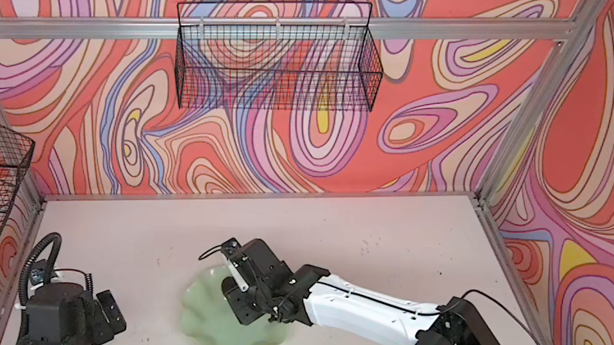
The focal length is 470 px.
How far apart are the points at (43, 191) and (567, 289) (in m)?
1.258
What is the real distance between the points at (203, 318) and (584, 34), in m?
0.945
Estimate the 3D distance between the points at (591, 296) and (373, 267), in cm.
41.7
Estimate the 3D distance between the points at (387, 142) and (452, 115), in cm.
15.7
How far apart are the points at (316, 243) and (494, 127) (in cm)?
51.5
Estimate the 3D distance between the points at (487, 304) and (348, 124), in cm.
68.5
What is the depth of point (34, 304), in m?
0.540
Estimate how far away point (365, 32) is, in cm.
91.0
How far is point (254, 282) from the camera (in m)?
0.743
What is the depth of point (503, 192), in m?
1.218
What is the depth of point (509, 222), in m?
1.193
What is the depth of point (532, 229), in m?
1.088
